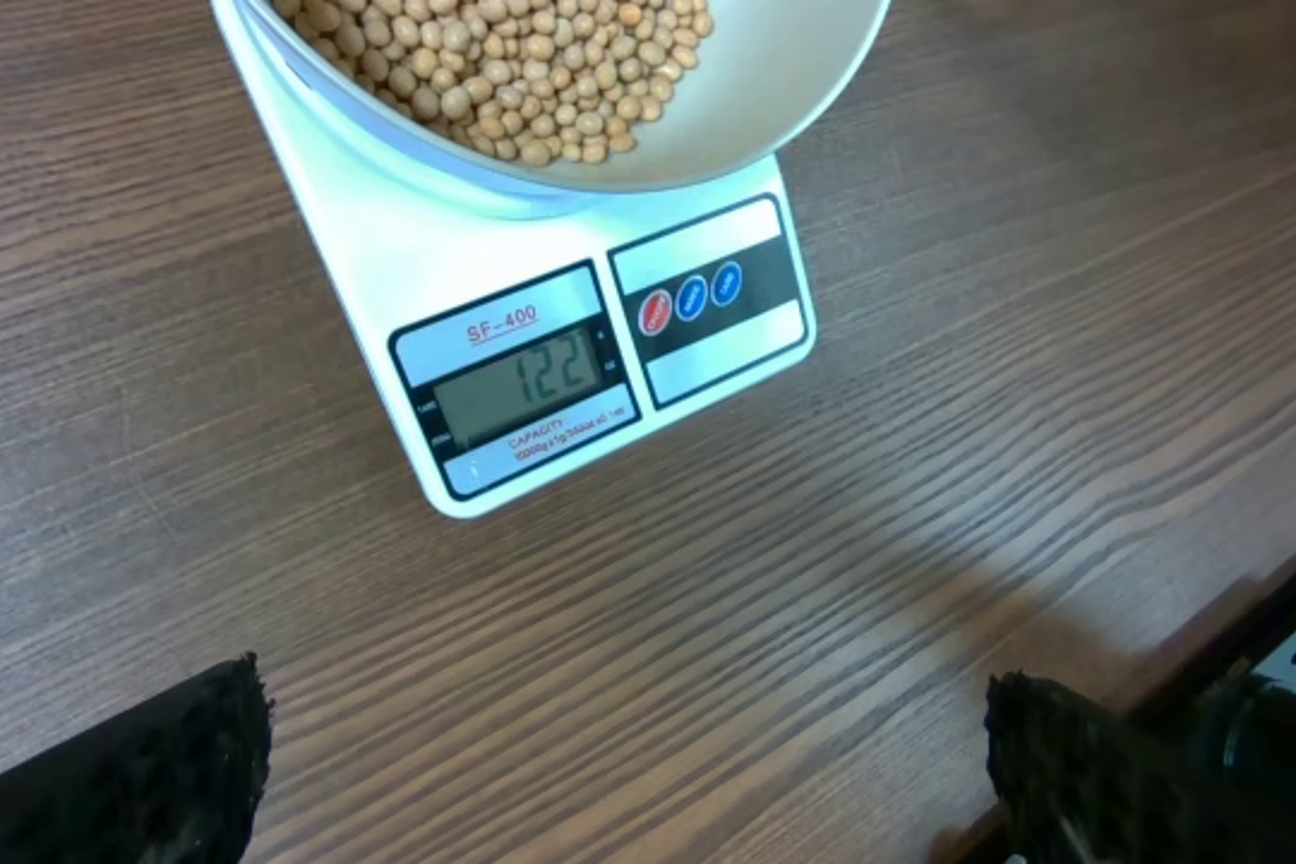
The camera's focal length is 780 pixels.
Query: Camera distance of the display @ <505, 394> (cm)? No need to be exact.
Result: I'd say 24 cm.
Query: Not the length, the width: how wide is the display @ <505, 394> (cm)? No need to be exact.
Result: About 2 cm across.
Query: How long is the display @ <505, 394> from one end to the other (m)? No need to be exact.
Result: About 0.05 m.
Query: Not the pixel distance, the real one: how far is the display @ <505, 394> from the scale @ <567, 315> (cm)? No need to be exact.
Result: I'd say 3 cm.
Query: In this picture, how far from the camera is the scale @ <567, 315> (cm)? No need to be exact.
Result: The camera is 24 cm from the scale @ <567, 315>.
